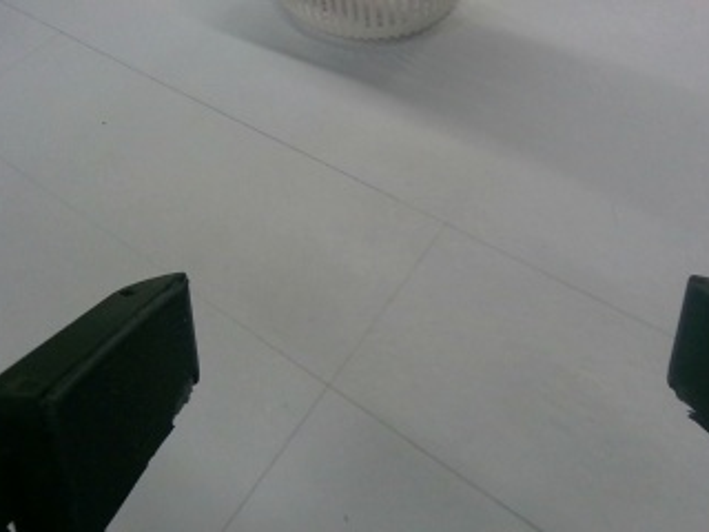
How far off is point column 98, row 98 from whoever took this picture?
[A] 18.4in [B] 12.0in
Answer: B
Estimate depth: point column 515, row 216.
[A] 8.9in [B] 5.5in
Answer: A
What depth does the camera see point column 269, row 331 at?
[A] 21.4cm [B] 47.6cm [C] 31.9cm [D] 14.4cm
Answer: A
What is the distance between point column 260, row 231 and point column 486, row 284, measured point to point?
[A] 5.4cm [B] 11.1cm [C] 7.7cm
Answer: B
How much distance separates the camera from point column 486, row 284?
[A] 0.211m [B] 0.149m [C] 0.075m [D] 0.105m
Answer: A
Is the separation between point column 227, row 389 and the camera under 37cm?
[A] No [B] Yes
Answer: B
